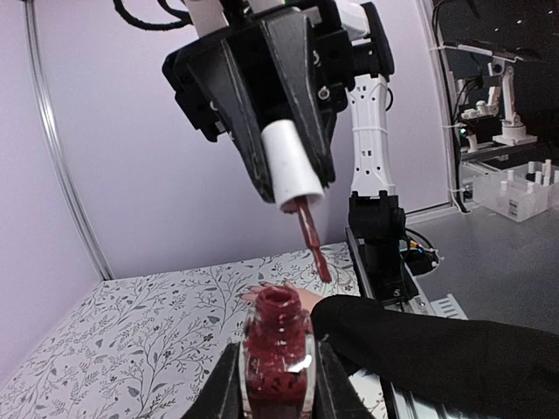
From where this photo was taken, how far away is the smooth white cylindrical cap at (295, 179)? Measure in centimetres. 9.4 cm
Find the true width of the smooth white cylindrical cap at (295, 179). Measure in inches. 0.5 in
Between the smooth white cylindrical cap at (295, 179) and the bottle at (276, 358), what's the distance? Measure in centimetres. 5.4 cm
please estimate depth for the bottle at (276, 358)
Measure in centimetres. 7.2 cm
